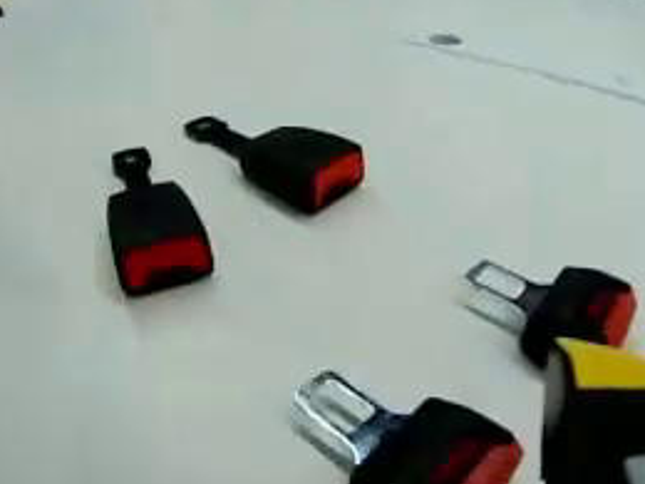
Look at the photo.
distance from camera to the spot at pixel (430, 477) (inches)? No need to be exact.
Roughly 6 inches
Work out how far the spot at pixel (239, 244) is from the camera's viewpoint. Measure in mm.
Roughly 290 millimetres
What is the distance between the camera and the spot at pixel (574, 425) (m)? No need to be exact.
Roughly 0.09 metres
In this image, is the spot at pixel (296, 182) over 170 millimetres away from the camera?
Yep
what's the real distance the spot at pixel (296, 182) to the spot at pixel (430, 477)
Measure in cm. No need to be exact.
Roughly 19 centimetres
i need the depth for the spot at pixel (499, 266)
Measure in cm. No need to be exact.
Roughly 26 centimetres
